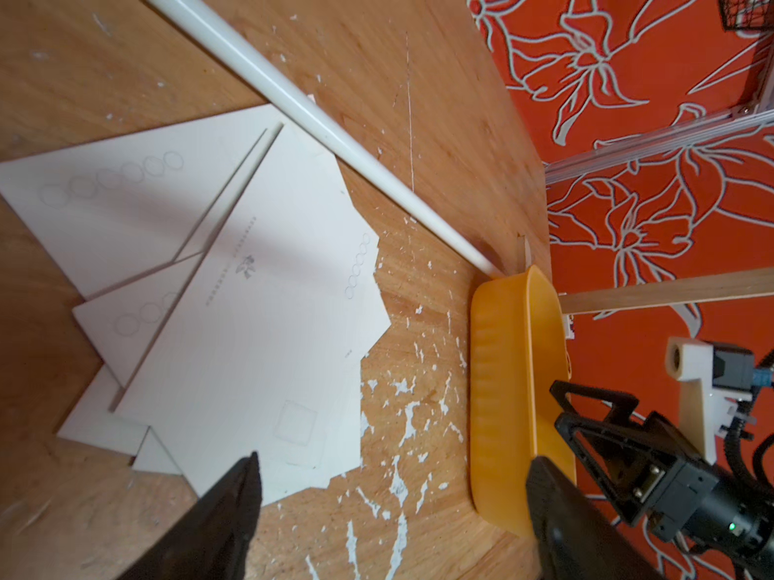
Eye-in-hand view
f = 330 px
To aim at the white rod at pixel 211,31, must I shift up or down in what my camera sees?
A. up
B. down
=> A.
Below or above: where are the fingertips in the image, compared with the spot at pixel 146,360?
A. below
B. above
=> A.
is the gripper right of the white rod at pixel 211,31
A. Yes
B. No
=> A.
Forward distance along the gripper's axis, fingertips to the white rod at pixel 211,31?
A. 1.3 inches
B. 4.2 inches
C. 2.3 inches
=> B.
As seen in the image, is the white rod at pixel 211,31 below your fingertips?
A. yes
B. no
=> B.
